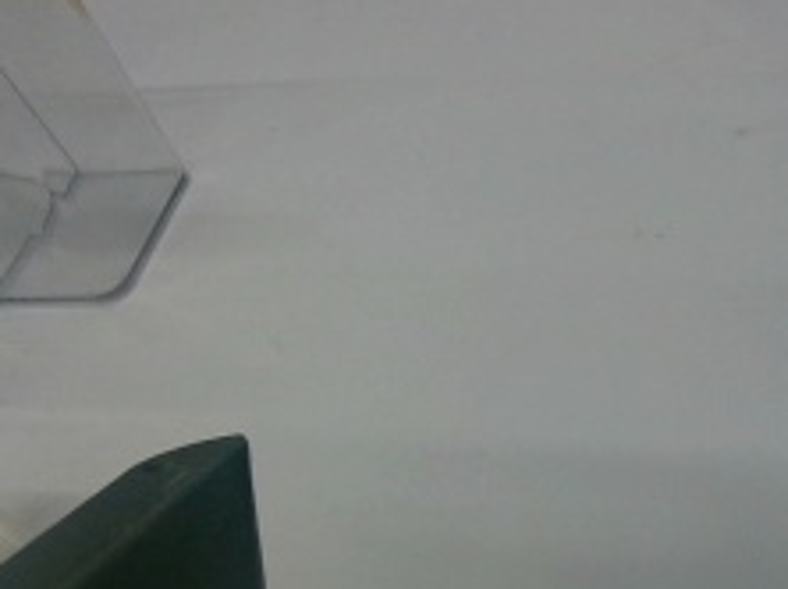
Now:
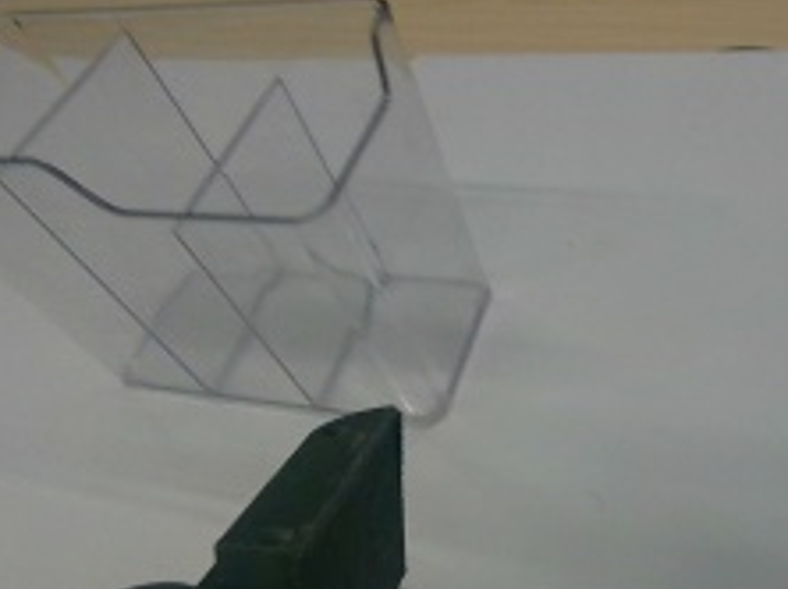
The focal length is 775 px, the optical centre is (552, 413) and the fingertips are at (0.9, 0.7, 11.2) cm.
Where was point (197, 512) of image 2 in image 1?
out of view
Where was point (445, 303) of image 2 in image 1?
[137, 192]
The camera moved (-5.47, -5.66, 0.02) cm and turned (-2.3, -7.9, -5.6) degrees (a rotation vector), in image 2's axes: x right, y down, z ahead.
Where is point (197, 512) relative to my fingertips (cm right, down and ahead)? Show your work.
Same point in image 1: out of view, so can't triangulate
Estimated depth ≈ 23.8 cm
Right of the camera = (x - centre x) × depth / focal length = (197 - 552) × 23.8 / 775 = -10.9 cm
Down from the camera = (y - centre y) × depth / focal length = (512 - 413) × 23.8 / 775 = 3.0 cm
From the fingertips = (right, down, depth) - fingertips = (-10.9, 3.0, 23.8) - (0.9, 0.7, 11.2) = (-11.8, 2.3, 12.6) cm
Would closing now pinch that exact spot? no
